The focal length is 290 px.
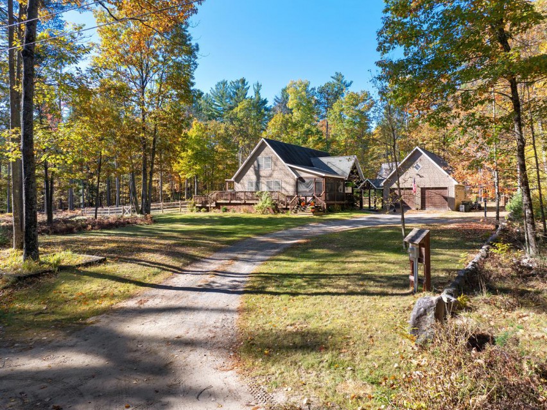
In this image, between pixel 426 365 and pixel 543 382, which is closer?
pixel 543 382

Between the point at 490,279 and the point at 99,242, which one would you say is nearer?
the point at 490,279

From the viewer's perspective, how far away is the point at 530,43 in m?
9.05

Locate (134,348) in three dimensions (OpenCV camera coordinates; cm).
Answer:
(-214, 221, 443)

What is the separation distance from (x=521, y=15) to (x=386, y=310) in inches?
286

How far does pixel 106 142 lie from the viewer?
21617 mm

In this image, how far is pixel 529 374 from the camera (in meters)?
2.91

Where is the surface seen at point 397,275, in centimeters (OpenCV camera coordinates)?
(314, 179, 729)

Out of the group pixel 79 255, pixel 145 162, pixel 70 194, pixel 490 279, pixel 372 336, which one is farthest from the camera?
pixel 70 194

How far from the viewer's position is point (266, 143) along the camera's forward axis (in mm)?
29243

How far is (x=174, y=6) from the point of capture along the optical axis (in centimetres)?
689

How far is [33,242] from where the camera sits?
25.8 feet

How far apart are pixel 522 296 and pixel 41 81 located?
1460cm

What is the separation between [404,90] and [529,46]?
12.5ft

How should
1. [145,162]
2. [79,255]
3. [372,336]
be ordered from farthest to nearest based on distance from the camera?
[145,162], [79,255], [372,336]

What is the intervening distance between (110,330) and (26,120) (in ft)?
21.1

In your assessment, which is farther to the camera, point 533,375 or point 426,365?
point 426,365

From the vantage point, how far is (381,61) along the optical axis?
8819 millimetres

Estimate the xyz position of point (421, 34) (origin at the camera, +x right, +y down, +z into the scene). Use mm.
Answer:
(4080, -4709, 7927)

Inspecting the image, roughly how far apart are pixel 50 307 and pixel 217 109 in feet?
186

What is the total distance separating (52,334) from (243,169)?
2704 centimetres

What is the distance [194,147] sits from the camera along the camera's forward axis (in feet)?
122

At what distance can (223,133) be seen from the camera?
1635 inches
